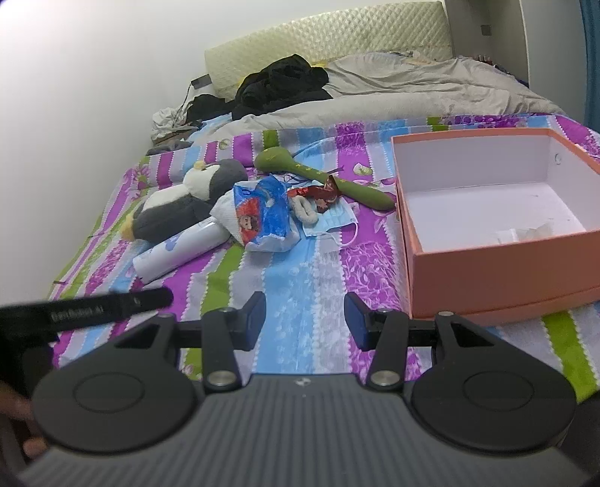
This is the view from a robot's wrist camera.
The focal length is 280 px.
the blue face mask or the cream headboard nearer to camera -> The blue face mask.
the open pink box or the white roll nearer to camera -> The open pink box.
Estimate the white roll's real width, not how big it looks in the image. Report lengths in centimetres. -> 5.6 centimeters.
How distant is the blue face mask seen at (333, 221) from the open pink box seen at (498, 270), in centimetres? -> 31.7 centimeters.
